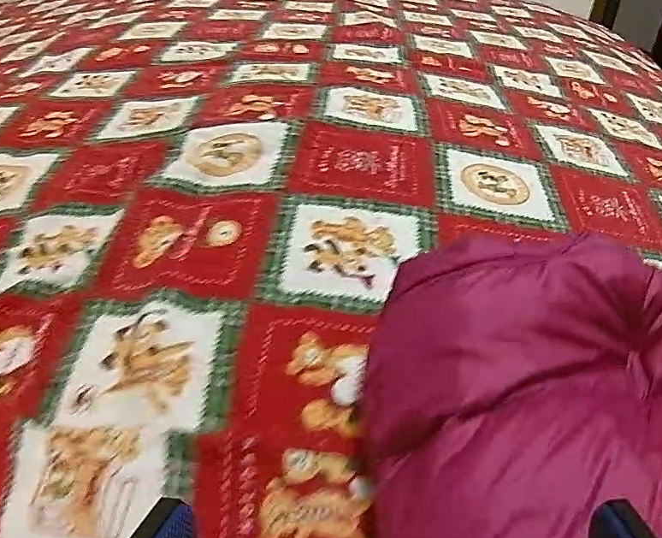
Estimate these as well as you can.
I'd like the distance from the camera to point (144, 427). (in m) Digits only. 0.210
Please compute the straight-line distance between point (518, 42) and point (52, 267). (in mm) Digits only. 720
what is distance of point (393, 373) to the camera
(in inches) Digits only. 7.3
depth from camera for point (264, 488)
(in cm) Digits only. 19.2
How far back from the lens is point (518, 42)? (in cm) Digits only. 73.2
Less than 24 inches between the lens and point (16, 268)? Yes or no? Yes
